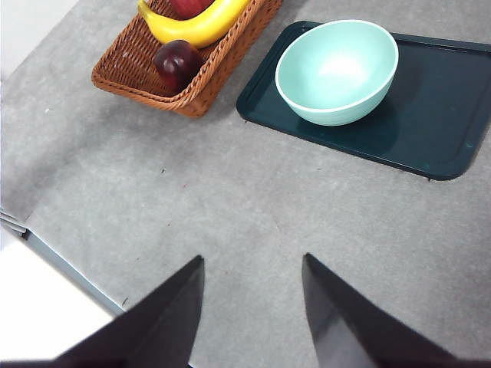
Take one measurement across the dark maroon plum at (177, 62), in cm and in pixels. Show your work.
Actual span ≈ 5.9 cm
Opposite edges: (159, 75), (197, 50)
Span in pixels = √((197 - 159)² + (75 - 50)²) = 45 px
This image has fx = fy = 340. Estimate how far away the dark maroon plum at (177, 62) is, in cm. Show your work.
Depth = focal length · actual span / span in pixels = 340 · 5.9 / 45 = 44.6 cm
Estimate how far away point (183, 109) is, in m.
0.43
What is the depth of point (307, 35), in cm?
38.0
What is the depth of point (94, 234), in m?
0.43
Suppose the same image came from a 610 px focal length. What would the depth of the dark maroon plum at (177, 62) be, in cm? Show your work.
Depth = focal length · actual span / span in pixels = 610 · 5.9 / 45 = 80.0 cm
